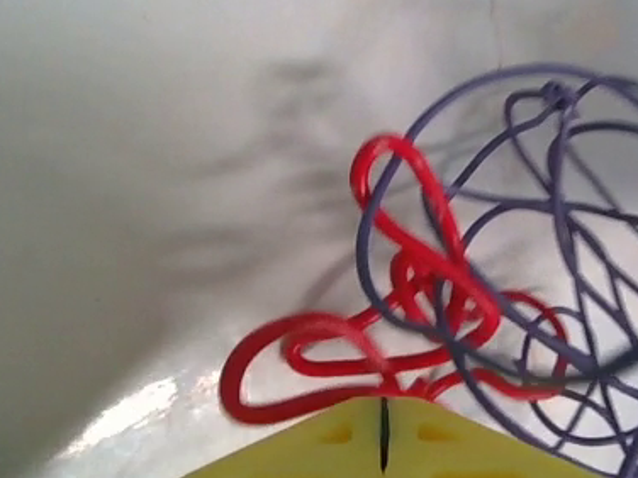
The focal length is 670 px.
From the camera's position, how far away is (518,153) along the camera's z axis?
0.528ft

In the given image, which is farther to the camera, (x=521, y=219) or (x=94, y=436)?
(x=521, y=219)

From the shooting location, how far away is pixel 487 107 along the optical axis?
0.151 meters

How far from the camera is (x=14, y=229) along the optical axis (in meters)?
0.091

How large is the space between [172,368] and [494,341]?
0.086 m

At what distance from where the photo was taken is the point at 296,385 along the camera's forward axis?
126 millimetres

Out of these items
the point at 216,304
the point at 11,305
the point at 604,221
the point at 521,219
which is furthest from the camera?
the point at 604,221

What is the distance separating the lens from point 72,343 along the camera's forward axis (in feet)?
0.324

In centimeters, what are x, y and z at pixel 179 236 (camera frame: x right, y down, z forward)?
(-2.2, -0.1, 10.6)

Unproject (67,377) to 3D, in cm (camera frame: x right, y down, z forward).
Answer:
(-3.5, 1.9, 9.9)

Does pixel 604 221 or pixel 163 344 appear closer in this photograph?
pixel 163 344

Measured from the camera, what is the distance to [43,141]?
0.092 metres

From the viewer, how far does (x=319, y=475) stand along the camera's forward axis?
2.91 inches

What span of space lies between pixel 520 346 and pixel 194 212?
0.102 m

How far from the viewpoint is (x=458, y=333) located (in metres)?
0.151

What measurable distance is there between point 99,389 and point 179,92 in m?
0.046

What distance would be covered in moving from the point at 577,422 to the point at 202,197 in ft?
0.467
